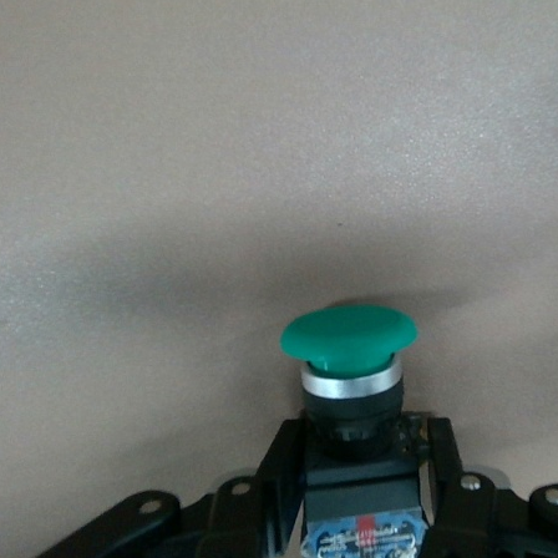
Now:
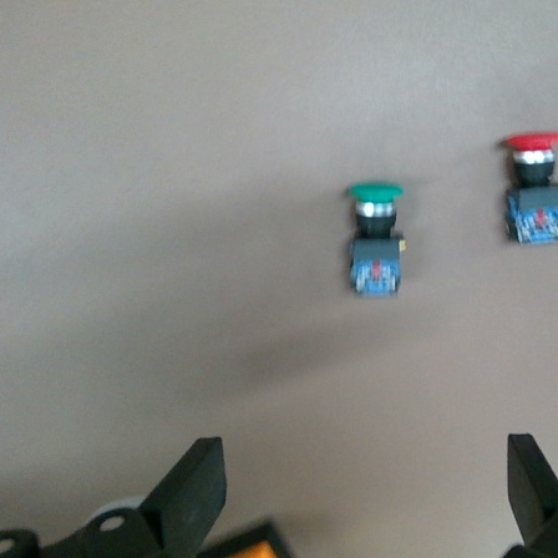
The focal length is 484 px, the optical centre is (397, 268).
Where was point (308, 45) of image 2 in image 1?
[159, 0]
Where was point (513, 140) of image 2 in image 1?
out of view
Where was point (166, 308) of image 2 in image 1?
out of view
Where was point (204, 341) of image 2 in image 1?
out of view
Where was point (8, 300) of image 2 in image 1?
out of view
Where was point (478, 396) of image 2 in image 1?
out of view
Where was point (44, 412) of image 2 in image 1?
out of view
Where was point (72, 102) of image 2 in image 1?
out of view
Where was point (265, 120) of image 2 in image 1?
[72, 176]
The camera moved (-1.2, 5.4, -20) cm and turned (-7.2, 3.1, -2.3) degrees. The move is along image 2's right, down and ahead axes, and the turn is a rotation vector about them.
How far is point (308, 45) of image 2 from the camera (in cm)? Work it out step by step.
Match in image 1: (159, 0)
Lens distortion: small
Without the rotation = (159, 0) rotated by (7.2, -3.1, 2.3) degrees = (117, -107)
Shift in x = 117 − 308 = -191 px
Pixels from centre = 117 − 397 = -280 px
Depth = (focal length × move right − pixels from centre × move ahead) ÷ shift = (484 × (-1.2) − (-280) × (-20)) ÷ (-191) = (-580.8 − 5600) ÷ (-191) = -6180.8 ÷ (-191) = 32.4 cm
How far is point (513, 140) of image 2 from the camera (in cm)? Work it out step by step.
Match in image 1: out of view, so can't triangulate
Depth ≈ 33.8 cm
